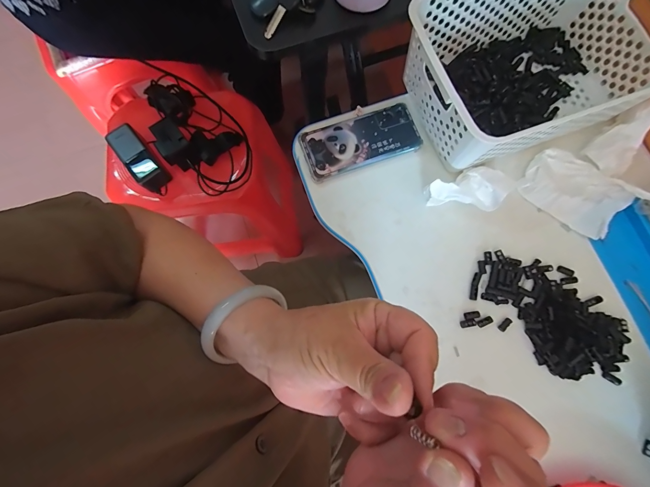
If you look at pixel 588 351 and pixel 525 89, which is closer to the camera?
pixel 588 351

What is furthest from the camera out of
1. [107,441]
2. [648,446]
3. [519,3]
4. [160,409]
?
[519,3]

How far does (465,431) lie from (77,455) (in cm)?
18.8

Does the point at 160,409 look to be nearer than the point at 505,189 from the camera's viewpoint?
Yes

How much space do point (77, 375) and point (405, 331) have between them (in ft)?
0.610

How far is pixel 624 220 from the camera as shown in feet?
1.469

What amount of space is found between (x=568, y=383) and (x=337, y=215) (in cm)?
36.0

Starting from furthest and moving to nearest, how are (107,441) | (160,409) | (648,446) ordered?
(648,446) > (160,409) > (107,441)

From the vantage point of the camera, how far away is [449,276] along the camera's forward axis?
0.410m

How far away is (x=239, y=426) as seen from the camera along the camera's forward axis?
0.228 m

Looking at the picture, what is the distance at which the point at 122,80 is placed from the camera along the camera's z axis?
759 mm

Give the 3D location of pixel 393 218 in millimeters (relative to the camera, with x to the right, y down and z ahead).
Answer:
(96, -35, 429)

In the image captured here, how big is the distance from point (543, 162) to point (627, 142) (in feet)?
0.398

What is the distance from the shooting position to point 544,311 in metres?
0.391

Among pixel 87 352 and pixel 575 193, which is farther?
pixel 575 193

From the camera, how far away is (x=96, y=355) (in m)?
0.183

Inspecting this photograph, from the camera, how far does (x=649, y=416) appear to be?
0.380m

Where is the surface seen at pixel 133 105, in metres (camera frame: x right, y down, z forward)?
(-0.417, -0.301, 0.668)

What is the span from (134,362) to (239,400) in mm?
83

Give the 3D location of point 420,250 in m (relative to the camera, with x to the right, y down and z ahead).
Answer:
(0.131, 0.009, 0.420)

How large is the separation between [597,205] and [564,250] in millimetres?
81

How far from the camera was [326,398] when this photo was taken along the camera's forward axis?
0.632 feet

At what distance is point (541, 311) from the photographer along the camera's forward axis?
39.1cm
